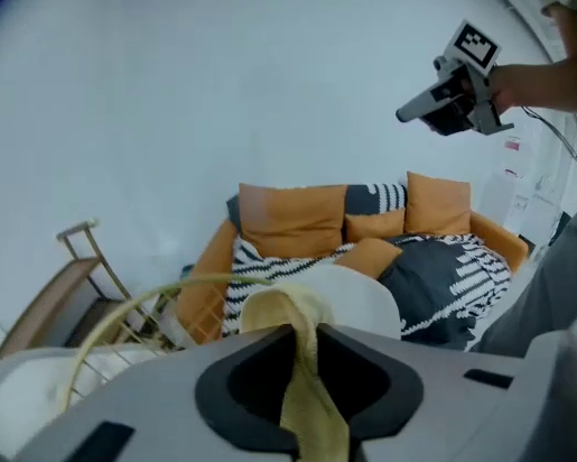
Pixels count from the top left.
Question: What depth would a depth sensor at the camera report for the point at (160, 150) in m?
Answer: approximately 0.784 meters

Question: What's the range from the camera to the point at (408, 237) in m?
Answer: approximately 0.845 meters

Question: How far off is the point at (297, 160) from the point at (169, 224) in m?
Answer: approximately 0.883 meters

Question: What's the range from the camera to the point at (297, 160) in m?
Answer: approximately 0.877 meters

